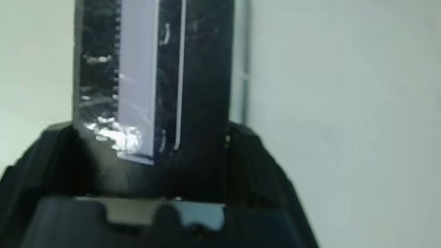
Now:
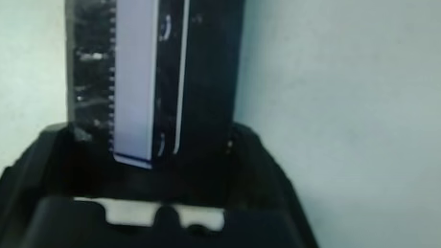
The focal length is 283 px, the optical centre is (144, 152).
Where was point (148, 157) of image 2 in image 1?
moved
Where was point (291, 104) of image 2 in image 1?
[285, 103]
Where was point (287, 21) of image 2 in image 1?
[277, 55]
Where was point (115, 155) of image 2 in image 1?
moved
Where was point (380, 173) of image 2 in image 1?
[346, 156]
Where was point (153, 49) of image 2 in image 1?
moved
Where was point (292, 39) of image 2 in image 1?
[282, 65]
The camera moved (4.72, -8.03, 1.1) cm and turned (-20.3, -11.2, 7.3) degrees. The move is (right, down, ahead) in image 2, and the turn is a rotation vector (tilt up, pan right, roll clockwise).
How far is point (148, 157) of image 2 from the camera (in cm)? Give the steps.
In image 1: it moved, so can't triangulate
Depth ~ 9.8 cm
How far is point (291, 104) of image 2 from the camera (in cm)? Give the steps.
In image 1: (285, 103)
Lens distortion: small
Without the rotation = (285, 103) rotated by (20.3, 11.2, -7.3) degrees = (378, -58)
Parallax in y = -58 - 104 = -162 px
Pixels from centre = -58 - 152 = -210 px
Depth = (focal length * move down - pixels from centre * move ahead) / parallax = (283 * (-8.03) - (-210) * 1.1) / (-162) = (-2272.49 - (-231)) / (-162) = -2041.49 / (-162) = 12.6 cm
